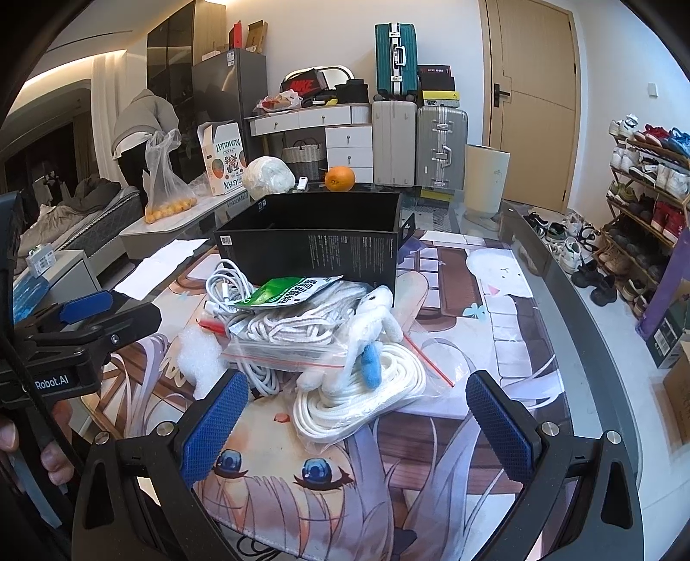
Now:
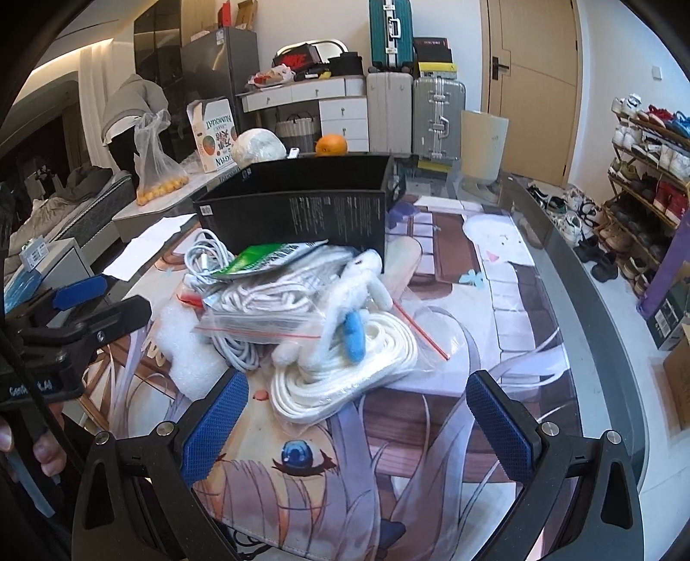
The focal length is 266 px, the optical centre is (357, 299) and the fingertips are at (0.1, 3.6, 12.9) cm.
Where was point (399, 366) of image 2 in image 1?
[410, 392]
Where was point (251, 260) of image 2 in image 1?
[274, 293]
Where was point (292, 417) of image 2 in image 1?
[314, 437]
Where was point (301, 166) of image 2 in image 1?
[316, 202]
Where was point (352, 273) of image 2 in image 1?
[367, 308]
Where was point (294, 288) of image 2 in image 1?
[318, 322]
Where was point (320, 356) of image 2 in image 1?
[342, 383]
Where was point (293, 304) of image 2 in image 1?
[317, 336]
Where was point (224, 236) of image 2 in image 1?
[243, 266]
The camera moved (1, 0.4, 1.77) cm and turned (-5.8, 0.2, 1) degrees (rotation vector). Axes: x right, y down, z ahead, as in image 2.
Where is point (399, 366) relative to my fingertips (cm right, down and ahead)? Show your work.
Match in image 1: (410, 392)
Lens distortion: too large to triangulate
Depth by eye: about 14.3 cm
Right of the camera = (x - centre x) * depth / focal length = (399 - 357) * 14.3 / 266 = 2.3 cm
Down from the camera = (y - centre y) * depth / focal length = (366 - 299) * 14.3 / 266 = 3.6 cm
From the fingertips = (right, down, depth) - fingertips = (2.3, 3.6, 14.3) - (0.1, 3.6, 12.9) = (2.2, 0.0, 1.4) cm
Between the fingers? maybe
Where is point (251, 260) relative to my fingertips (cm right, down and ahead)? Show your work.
Match in image 1: (274, 293)
Lens distortion: too large to triangulate
Depth by eye: about 16.3 cm
Right of the camera: about -7.0 cm
Down from the camera: about -2.5 cm
From the fingertips = (right, down, depth) - fingertips = (-7.0, -2.5, 16.3) - (0.1, 3.6, 12.9) = (-7.1, -6.1, 3.4) cm
Between the fingers? no
